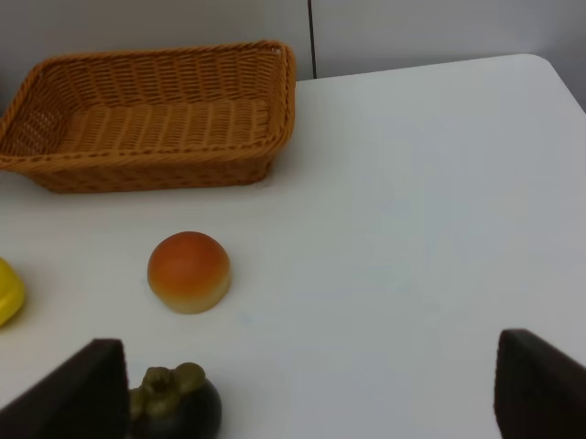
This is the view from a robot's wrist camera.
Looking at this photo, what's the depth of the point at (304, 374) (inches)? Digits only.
16.1
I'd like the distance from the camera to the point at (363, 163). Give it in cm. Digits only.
56.6
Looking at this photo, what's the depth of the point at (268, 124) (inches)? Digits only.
24.7
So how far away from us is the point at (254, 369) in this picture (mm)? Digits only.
416
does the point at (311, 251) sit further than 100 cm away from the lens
no
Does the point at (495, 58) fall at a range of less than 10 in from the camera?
no
